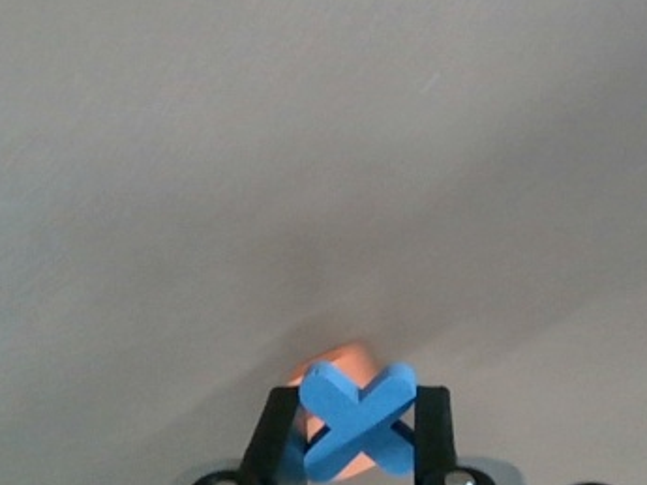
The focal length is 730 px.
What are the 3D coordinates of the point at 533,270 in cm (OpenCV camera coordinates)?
(5.6, 0.8, 19.1)

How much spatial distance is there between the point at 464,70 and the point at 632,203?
59 mm

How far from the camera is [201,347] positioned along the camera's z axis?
7.71 inches

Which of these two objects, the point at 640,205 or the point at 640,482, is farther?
the point at 640,482

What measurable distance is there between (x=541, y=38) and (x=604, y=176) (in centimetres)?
4.1

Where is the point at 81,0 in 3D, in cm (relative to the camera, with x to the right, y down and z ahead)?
(-5.7, -5.7, 17.2)

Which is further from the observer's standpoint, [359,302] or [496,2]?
[359,302]

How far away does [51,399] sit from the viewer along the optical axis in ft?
0.65

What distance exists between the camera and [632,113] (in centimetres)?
18.0

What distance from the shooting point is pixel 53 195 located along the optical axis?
0.606 feet

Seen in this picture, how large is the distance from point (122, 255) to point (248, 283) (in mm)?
32

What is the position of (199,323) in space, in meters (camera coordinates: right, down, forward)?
(-0.031, 0.020, 0.194)

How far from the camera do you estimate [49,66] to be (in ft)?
0.58

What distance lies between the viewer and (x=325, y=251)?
189mm

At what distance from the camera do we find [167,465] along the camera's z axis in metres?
0.20

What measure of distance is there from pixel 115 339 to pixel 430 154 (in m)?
0.09

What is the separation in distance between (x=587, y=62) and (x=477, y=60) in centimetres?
2.9

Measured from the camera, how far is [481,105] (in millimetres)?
179

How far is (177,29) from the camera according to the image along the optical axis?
0.571ft

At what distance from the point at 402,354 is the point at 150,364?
0.07 metres
